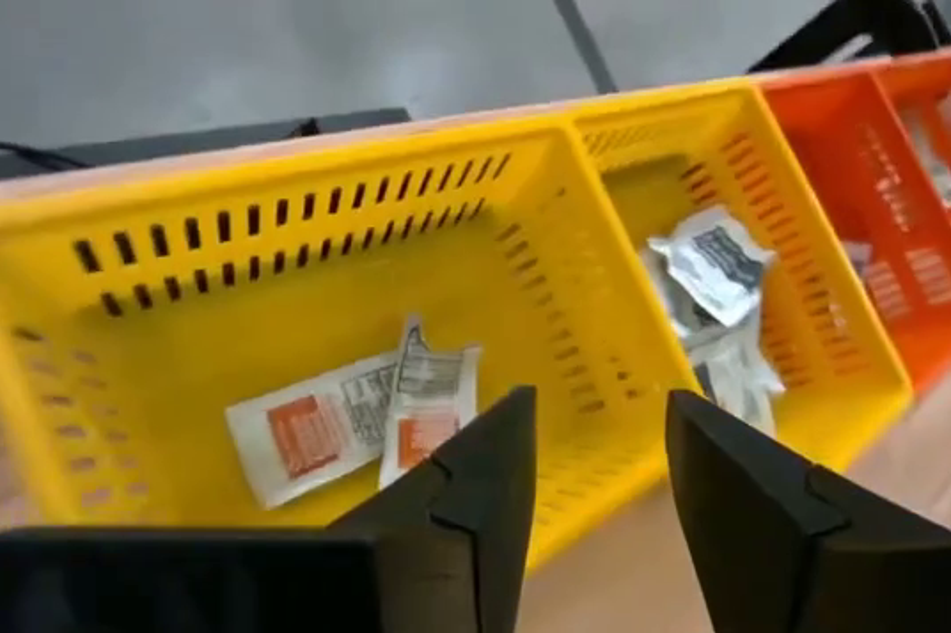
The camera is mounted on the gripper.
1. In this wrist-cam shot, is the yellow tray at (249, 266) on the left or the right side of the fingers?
From what I can see, left.
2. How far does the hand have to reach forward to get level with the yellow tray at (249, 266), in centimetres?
Around 6.3 cm forward.
